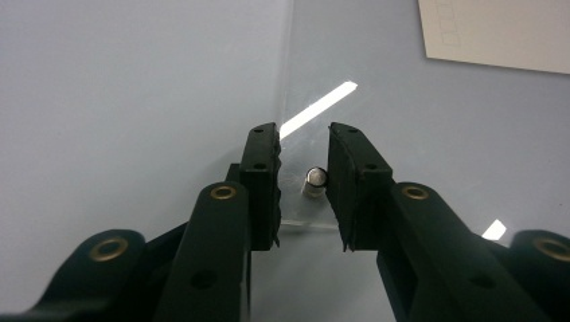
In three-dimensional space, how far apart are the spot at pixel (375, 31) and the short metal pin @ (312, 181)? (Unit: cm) 9.9cm
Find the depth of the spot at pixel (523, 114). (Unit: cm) 13.5cm
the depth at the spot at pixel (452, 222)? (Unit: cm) 6.0cm
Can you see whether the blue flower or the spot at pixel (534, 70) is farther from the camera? I don't see the blue flower anywhere in the frame.
